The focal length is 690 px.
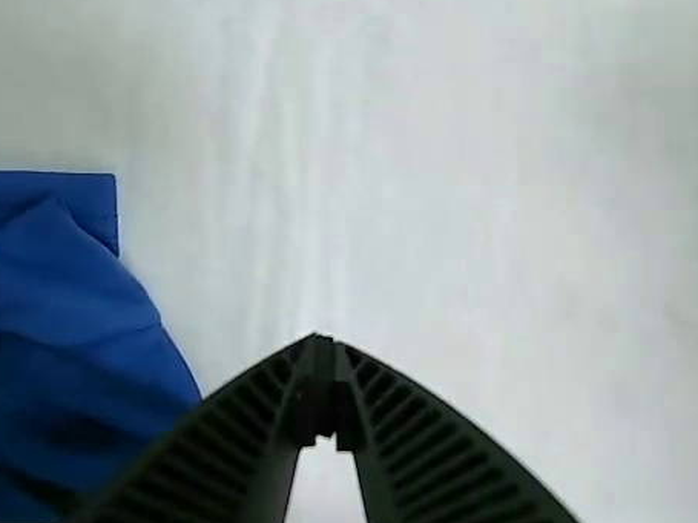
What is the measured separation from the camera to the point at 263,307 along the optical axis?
205 mm

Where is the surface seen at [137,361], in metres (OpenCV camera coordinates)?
(-0.059, 0.028, 0.196)

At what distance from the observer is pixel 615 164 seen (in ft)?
0.61

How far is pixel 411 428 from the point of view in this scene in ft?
0.34

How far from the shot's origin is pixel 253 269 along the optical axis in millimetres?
203

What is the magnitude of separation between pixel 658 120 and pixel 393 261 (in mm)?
81

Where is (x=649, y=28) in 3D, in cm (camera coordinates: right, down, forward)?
(7.8, -6.0, 17.8)

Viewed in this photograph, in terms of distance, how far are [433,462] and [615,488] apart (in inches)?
5.45

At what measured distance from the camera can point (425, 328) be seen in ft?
0.66

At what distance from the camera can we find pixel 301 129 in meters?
0.19

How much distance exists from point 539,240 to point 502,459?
10.8 cm

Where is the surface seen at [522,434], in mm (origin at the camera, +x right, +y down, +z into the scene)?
(52, 52, 207)

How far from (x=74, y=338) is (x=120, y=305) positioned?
1.4 cm

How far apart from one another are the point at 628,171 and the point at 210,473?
5.58 inches

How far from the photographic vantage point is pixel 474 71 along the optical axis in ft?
0.60

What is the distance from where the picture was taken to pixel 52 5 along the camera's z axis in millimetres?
190

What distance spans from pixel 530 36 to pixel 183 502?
0.14 metres

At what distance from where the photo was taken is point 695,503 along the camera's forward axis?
0.21 m
